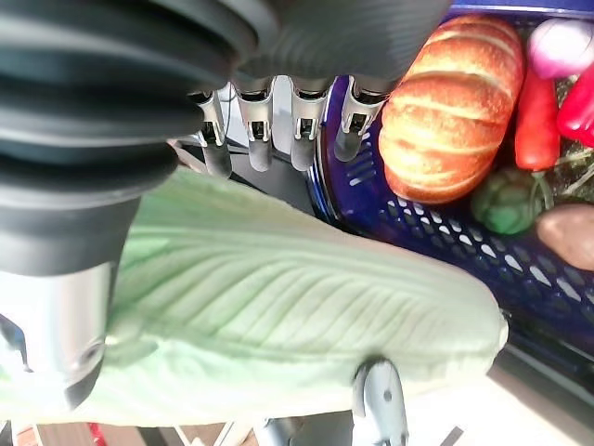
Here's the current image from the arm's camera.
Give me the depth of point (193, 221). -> roughly 4.2in
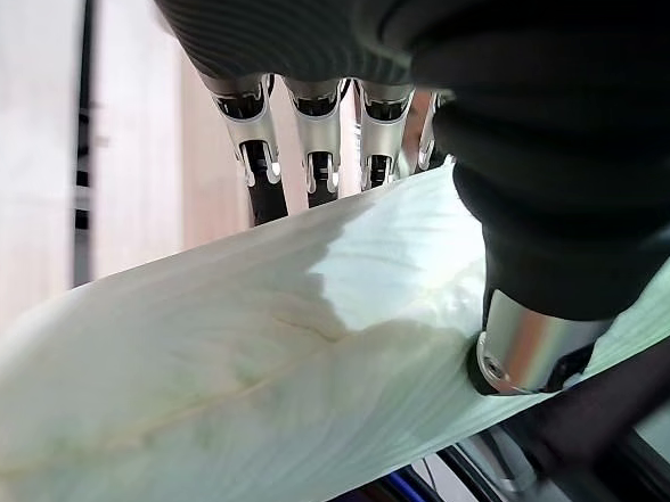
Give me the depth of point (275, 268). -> roughly 3.7in
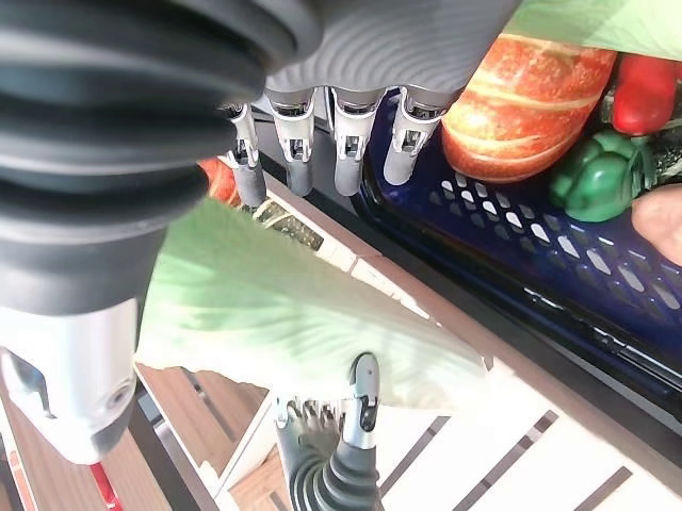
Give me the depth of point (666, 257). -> roughly 13.0in
